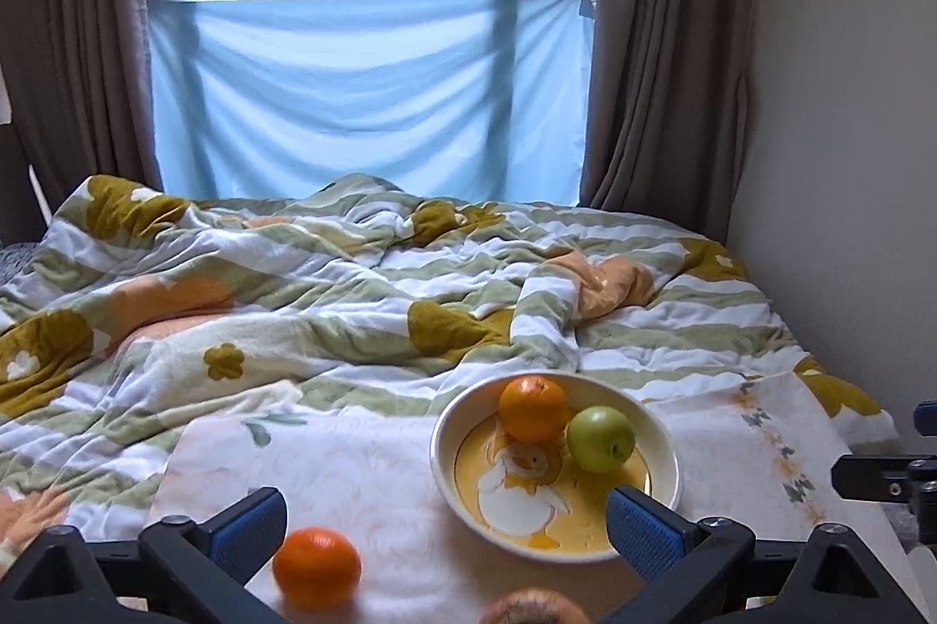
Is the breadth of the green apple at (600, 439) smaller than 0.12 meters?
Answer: Yes.
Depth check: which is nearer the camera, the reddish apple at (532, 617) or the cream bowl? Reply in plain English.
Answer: The reddish apple is the nearer one.
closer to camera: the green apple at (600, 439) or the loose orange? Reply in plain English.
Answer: The loose orange, I think.
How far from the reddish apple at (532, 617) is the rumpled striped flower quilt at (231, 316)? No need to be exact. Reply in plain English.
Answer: That's roughly 0.73 meters.
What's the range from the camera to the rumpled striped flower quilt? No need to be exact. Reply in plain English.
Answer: It's about 0.83 meters away.
